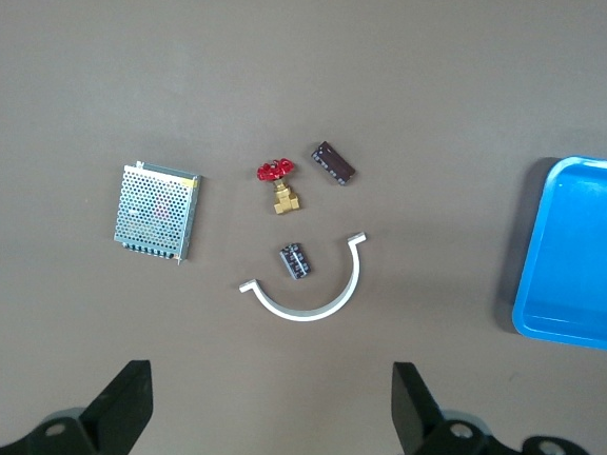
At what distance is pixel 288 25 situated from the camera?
56.3 centimetres

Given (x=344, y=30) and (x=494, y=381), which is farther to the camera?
(x=494, y=381)

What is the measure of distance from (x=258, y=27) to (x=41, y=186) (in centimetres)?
39.7

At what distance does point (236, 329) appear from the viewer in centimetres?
63.1

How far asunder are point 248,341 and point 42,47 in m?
0.524

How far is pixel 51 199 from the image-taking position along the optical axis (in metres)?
0.606

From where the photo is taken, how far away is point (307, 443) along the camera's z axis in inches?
25.86

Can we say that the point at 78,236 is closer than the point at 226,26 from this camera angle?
No

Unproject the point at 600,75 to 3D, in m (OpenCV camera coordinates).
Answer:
(0.408, -0.209, 0.565)

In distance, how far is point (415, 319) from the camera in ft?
2.043

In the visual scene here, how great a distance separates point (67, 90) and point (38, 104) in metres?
0.050

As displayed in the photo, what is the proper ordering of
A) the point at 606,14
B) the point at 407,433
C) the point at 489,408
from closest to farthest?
1. the point at 407,433
2. the point at 606,14
3. the point at 489,408

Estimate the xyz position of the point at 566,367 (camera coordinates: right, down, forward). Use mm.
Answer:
(406, 216, 630)

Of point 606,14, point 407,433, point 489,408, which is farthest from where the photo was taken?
point 489,408

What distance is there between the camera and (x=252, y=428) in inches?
25.79

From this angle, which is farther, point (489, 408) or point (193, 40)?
point (489, 408)

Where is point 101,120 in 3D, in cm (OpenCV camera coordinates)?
(-29.4, -15.5, 58.7)

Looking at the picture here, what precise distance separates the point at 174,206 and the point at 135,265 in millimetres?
126

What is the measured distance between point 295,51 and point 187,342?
1.525 feet

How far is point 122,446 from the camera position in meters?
0.127

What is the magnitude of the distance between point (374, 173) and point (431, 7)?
23.5 cm

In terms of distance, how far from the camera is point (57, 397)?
0.654m

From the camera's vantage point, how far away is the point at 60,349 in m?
0.641
